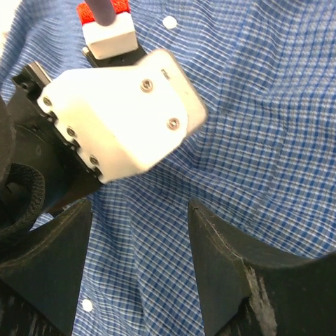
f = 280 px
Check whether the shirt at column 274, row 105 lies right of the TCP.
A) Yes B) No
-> A) Yes
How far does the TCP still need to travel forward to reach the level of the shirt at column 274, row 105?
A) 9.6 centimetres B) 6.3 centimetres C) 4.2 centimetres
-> A) 9.6 centimetres
